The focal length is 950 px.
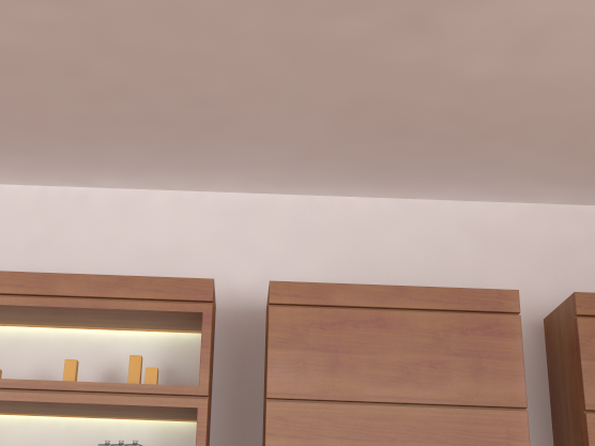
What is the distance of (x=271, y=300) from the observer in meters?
3.40

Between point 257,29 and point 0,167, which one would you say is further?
point 0,167

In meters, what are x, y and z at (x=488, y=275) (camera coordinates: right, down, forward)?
(0.77, 0.21, 3.88)

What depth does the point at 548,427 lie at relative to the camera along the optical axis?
12.1ft

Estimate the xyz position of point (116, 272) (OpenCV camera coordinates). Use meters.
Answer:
(-0.73, 0.20, 3.79)

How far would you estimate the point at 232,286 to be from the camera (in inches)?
149

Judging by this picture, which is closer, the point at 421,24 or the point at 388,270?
the point at 421,24

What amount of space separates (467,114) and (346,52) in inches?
23.1

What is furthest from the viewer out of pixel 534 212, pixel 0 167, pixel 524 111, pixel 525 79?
pixel 534 212

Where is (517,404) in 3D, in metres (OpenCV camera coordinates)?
(0.76, 0.63, 3.32)

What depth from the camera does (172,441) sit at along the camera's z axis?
11.5 feet

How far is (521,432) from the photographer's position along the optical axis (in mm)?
3287

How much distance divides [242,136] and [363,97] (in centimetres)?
51

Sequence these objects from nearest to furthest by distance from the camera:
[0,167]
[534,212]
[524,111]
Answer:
1. [524,111]
2. [0,167]
3. [534,212]

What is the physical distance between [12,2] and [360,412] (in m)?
1.75

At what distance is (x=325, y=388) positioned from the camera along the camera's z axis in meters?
3.30

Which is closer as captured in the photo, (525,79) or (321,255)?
(525,79)

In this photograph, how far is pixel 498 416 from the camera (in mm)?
3303

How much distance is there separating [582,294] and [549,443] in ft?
1.98

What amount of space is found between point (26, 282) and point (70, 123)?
596mm

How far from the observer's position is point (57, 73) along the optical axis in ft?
9.99

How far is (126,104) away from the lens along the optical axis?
3.24 meters

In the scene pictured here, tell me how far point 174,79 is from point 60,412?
1.29m
